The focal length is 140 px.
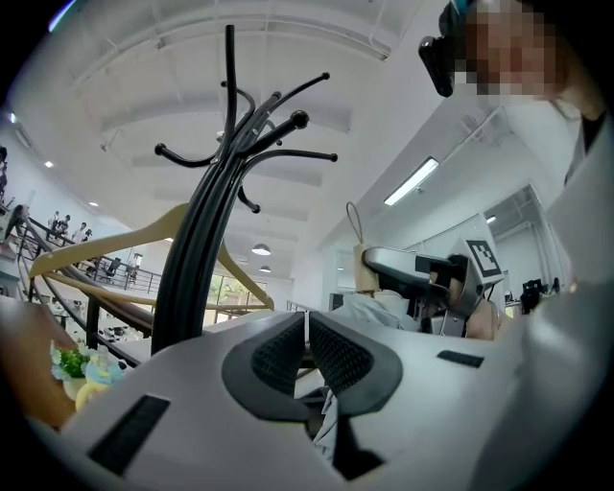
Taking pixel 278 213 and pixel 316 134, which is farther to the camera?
pixel 278 213

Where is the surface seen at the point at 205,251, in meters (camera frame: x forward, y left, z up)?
(0.141, 0.111, -0.010)

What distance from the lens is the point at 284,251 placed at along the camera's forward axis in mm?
4725

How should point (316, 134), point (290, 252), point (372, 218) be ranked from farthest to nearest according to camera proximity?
point (290, 252) > point (372, 218) > point (316, 134)

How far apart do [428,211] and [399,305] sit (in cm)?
298.7

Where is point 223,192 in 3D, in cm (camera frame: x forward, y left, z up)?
(16.7, 10.8, 6.6)

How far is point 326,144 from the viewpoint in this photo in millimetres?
2195

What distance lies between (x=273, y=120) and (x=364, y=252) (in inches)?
99.23

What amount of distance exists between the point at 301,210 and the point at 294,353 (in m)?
3.958

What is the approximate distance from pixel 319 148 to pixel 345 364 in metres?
2.829

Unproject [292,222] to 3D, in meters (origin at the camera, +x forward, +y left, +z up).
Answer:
(4.323, 0.441, 0.639)

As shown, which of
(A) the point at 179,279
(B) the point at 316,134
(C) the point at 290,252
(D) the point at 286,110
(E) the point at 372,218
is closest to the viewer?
(A) the point at 179,279

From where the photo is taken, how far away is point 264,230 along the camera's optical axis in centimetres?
476.2

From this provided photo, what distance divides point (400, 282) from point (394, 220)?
10.933 ft

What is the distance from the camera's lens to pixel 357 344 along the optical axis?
0.061 meters

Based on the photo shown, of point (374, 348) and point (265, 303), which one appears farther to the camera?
point (265, 303)

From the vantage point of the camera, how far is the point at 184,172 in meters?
2.675

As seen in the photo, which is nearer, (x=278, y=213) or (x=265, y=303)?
(x=265, y=303)

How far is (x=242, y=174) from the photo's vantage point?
193mm

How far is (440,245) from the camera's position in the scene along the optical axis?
6.766ft

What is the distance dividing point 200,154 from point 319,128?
8.048ft

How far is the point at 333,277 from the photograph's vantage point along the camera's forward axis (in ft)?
10.275

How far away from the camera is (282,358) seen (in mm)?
76
